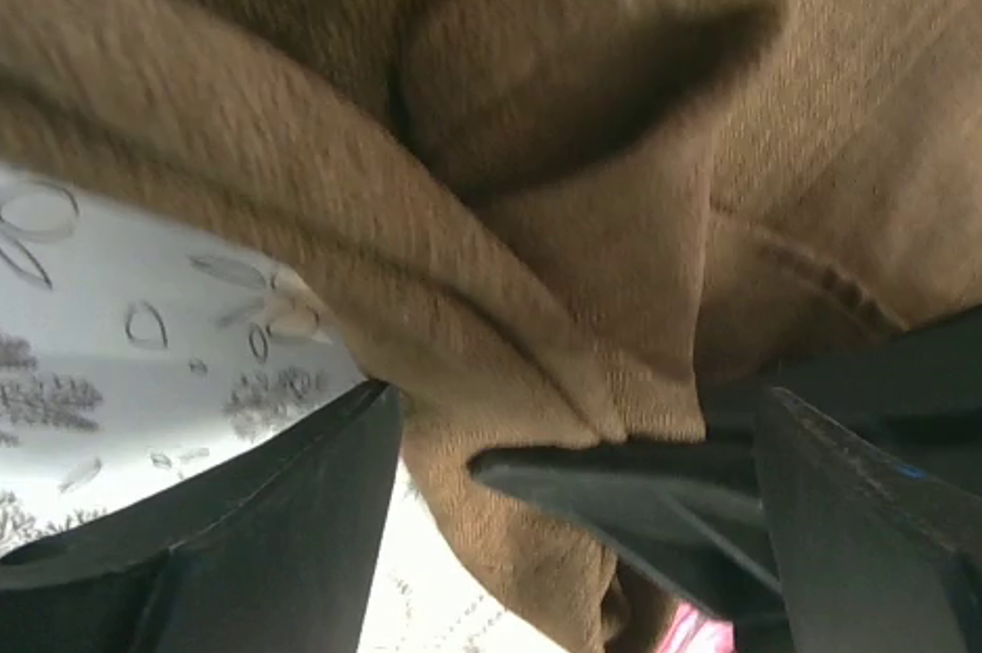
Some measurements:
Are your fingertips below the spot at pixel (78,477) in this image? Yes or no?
no
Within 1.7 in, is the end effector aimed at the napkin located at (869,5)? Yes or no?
no
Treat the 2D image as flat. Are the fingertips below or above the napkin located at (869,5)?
below
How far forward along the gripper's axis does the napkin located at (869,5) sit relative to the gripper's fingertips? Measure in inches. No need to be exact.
2
